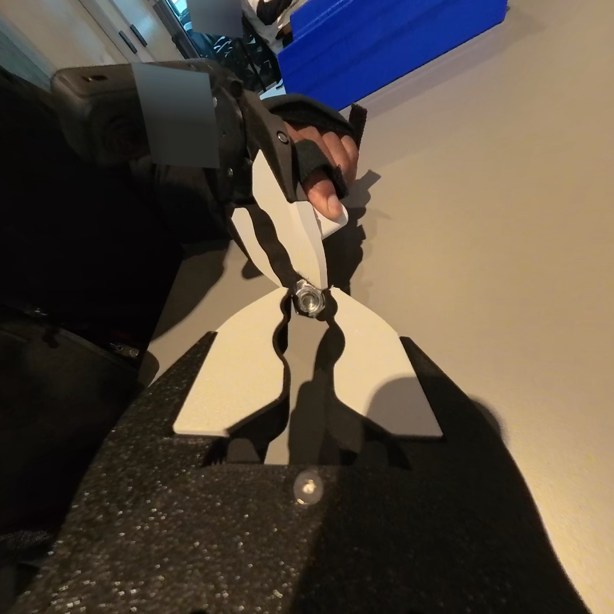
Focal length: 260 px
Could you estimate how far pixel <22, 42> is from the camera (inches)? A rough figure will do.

61 inches

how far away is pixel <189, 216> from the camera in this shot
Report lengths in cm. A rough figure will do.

36 centimetres

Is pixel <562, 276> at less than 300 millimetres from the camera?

yes

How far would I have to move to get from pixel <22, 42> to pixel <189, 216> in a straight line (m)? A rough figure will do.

2.46 metres

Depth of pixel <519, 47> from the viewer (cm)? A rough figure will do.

28 centimetres

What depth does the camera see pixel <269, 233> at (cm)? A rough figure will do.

19 centimetres

